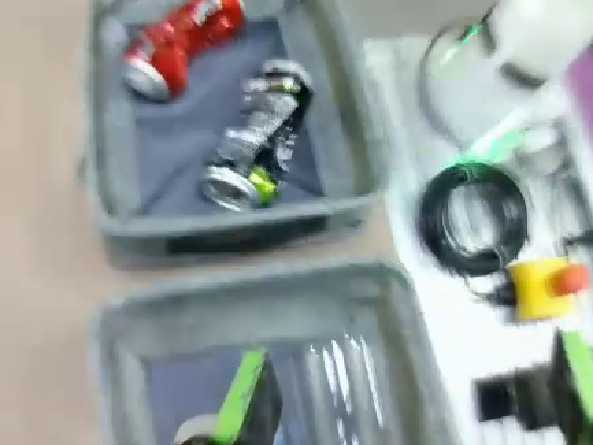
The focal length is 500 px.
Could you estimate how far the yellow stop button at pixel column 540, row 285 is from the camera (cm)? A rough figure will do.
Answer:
approx. 56 centimeters
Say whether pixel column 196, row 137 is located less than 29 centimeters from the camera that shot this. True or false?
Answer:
false
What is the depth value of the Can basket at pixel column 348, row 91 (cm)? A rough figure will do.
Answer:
approx. 43 centimeters
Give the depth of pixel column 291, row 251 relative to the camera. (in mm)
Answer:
approx. 420 millimeters
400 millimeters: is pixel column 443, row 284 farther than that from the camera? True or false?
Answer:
true
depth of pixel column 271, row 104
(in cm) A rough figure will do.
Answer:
approx. 44 centimeters
